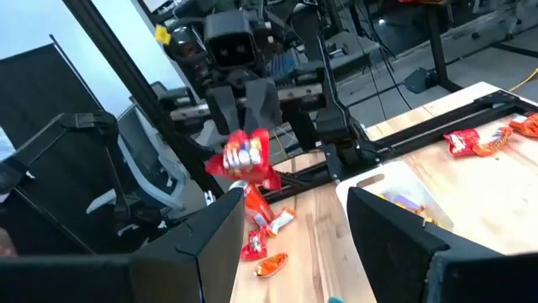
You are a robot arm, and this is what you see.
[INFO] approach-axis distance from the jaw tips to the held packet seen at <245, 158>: 0.125 meters.
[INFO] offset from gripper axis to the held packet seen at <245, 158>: Left by 0.036 meters, down by 0.034 meters.
